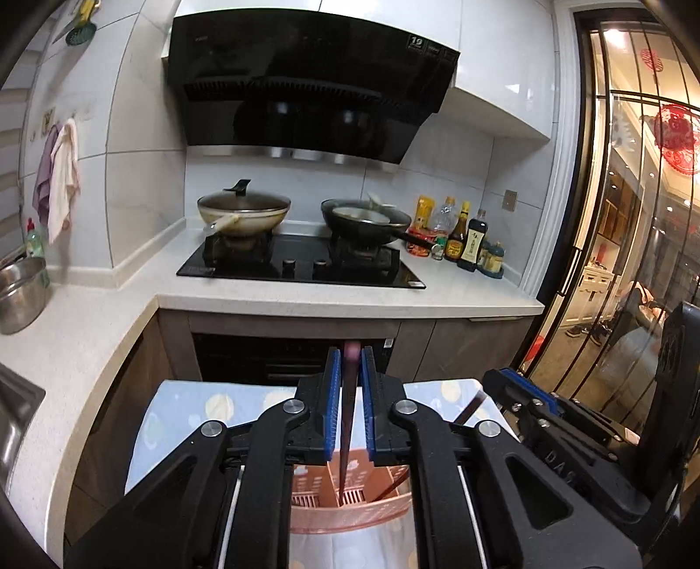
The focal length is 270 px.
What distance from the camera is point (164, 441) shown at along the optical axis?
29.0 centimetres

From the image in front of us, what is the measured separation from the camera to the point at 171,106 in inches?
24.53

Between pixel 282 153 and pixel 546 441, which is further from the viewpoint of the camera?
pixel 282 153

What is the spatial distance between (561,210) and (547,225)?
9.3cm

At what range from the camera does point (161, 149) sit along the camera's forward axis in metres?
0.662

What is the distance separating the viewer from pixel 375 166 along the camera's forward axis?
105.5 cm

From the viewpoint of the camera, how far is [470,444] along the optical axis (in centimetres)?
6.2

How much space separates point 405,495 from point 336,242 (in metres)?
0.852

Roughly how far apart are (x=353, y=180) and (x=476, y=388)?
3.078 feet

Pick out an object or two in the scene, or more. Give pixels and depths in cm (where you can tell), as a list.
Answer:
- glass door [634, 219]
- black gas hob [302, 265]: 83.6 cm
- pink slotted utensil holder [350, 507]: 17.5 cm
- steel pot [20, 293]
- white counter [350, 299]: 69.9 cm
- dark red chopstick [348, 420]: 12.1 cm

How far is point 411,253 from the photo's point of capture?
1146mm

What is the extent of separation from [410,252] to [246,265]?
690 millimetres

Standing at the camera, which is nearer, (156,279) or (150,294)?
(150,294)

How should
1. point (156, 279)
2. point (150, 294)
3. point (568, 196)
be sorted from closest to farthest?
point (150, 294)
point (156, 279)
point (568, 196)

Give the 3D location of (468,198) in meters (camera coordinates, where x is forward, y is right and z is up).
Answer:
(1.253, 0.611, 0.445)

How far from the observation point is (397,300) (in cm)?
73.6

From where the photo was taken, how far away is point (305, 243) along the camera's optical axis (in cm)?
102.1

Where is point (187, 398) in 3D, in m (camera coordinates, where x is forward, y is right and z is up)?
(0.375, -0.286, -0.200)
